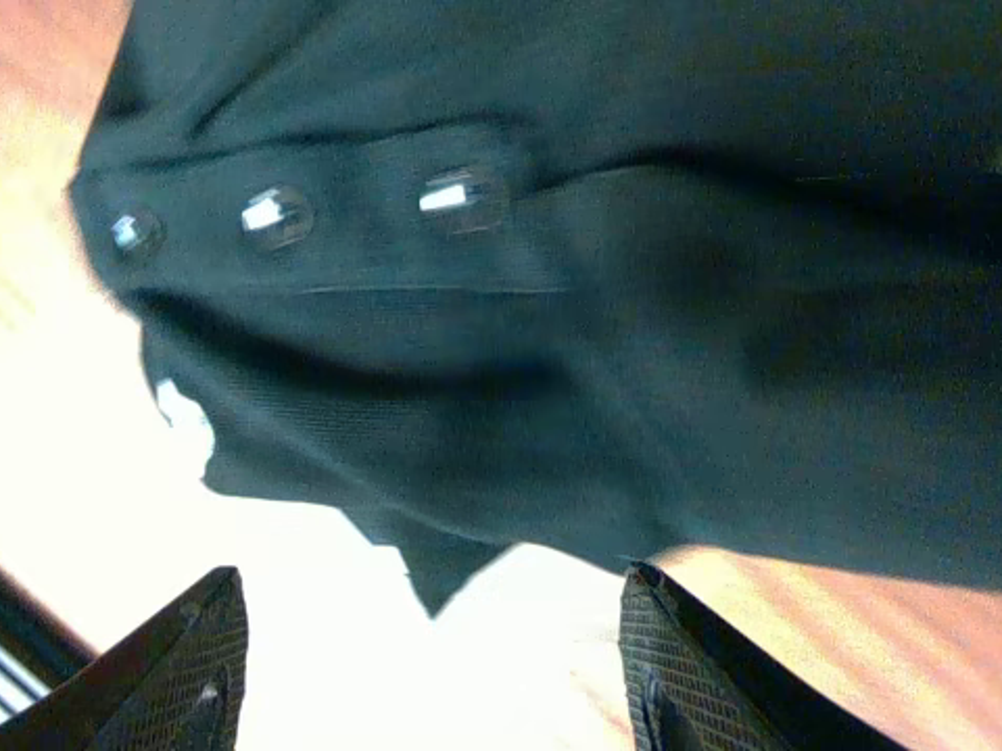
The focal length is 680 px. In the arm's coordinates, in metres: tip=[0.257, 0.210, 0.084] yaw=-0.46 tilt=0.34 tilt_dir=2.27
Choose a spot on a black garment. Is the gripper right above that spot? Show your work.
Black garment: at (750, 353)
Going straight down, the gripper lands at: (542, 400)
Error right in the image ≈ 0.044 m
Error up in the image ≈ 0.028 m
Image right, in the arm's axes = (cos(yaw), sin(yaw)) = (cos(-0.46), sin(-0.46)) = (0.896, -0.444)
Image up, in the arm's axes = (-sin(yaw), cos(yaw)) = (0.444, 0.896)
Move = error right × image right + error up × image up = 0.044 × (0.896, -0.444) + 0.028 × (0.444, 0.896) = (0.052, 0.006) m
Goal = tip + move = (0.257, 0.210) + (0.052, 0.006) = (0.309, 0.216) m
Distance to move = √(0.052² + 0.006²) = 0.052 m
Lined up (within 0.02 m)? 0.052 ≥ 0.02, so no
